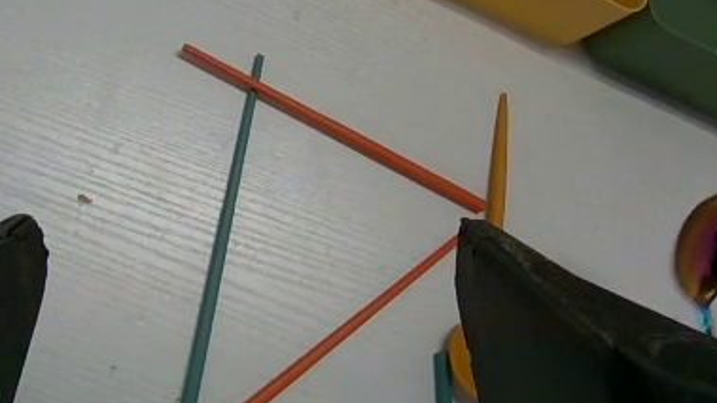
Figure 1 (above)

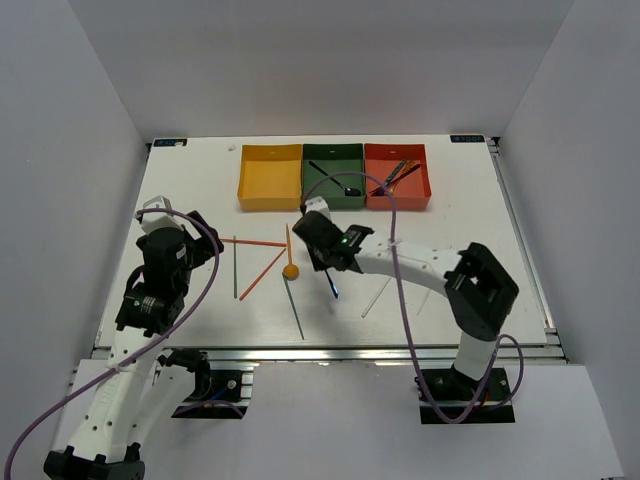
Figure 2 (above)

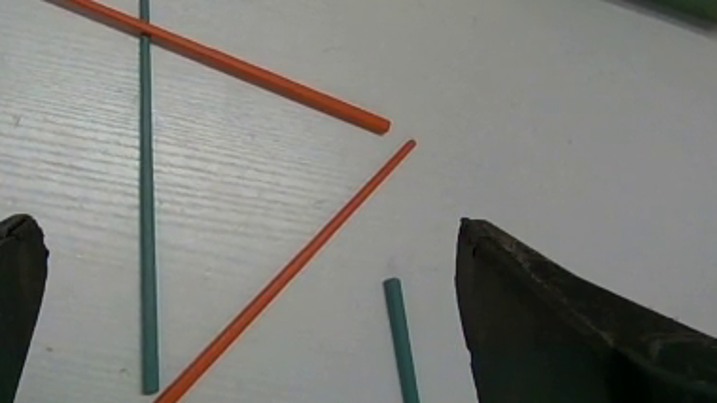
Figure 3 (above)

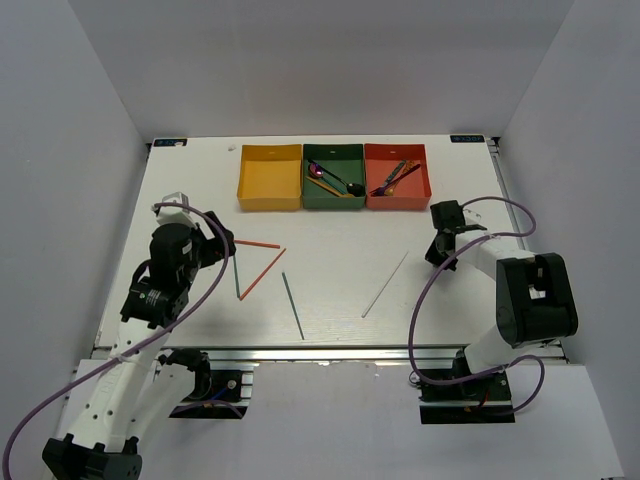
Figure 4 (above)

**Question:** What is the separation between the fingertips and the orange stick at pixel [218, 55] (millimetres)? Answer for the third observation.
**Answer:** 232mm

